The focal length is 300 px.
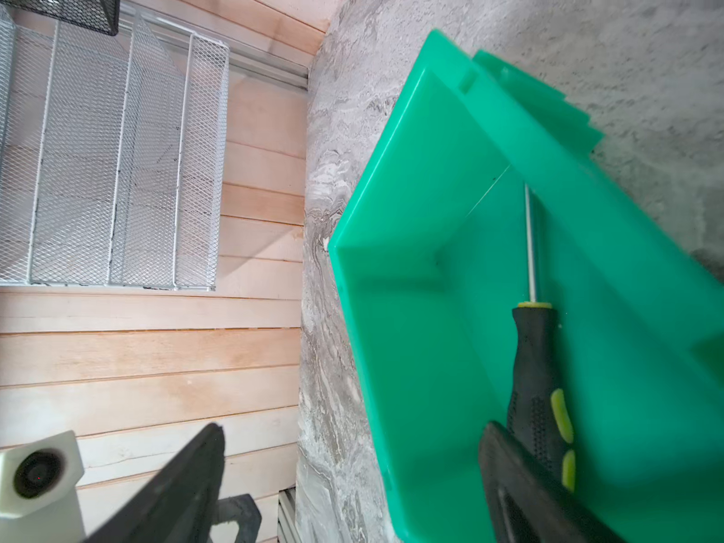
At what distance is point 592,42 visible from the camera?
13.7cm

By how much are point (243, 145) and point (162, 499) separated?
20.47 inches

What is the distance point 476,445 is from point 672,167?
13.3 cm

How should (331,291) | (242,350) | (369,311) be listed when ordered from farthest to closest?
(242,350), (331,291), (369,311)

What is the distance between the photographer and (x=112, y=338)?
0.44 metres

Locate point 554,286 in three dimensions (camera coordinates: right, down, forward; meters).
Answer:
(0.092, 0.006, 0.148)

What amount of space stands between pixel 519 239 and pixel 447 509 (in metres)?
0.12

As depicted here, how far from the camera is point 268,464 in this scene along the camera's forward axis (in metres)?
0.56

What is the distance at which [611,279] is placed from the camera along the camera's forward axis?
2.54 inches

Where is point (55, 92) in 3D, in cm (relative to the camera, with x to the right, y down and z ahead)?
(-36.9, -20.1, 35.5)

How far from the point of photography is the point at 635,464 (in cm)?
11.9

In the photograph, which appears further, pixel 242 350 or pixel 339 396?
pixel 242 350

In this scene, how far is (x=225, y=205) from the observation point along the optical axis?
1.623 feet

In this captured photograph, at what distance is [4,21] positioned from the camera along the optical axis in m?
0.34

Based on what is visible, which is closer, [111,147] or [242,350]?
[111,147]

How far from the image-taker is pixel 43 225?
35.0 cm

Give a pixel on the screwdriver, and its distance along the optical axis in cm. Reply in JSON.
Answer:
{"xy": [534, 371], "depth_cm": 14.0}

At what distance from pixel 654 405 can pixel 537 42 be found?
0.541 ft
